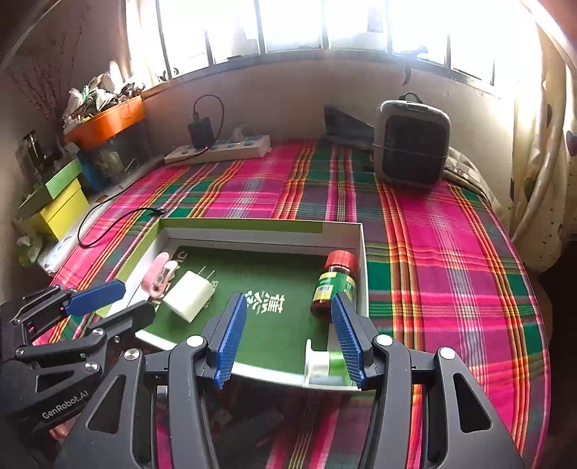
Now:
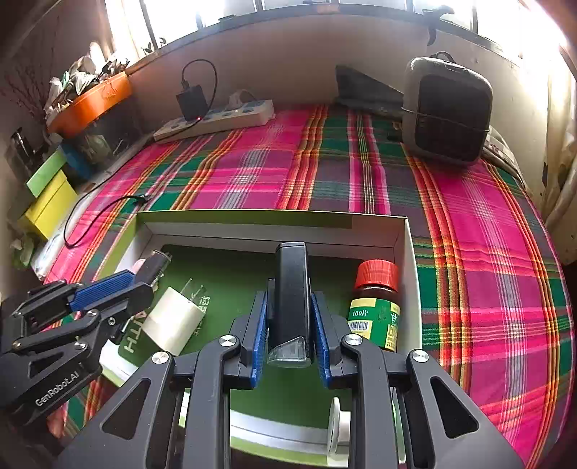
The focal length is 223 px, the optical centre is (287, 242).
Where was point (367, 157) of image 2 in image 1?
[343, 185]
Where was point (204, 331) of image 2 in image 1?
[213, 304]
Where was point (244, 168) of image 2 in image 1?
[245, 192]
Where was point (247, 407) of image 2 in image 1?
[242, 359]
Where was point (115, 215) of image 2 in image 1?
[133, 223]
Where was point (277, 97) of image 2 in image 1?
[274, 133]
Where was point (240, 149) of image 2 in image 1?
[242, 177]
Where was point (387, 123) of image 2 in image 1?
[365, 156]
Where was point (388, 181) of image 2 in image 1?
[358, 203]
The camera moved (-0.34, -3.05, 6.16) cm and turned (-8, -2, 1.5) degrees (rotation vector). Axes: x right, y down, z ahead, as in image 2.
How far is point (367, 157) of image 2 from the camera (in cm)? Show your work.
In image 1: (343, 185)
Lens distortion: too large to triangulate
Depth by eye ≈ 24.0 cm
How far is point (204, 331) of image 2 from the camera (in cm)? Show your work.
In image 1: (213, 304)
Lens distortion: too large to triangulate
Depth by eye ≈ 14.0 cm
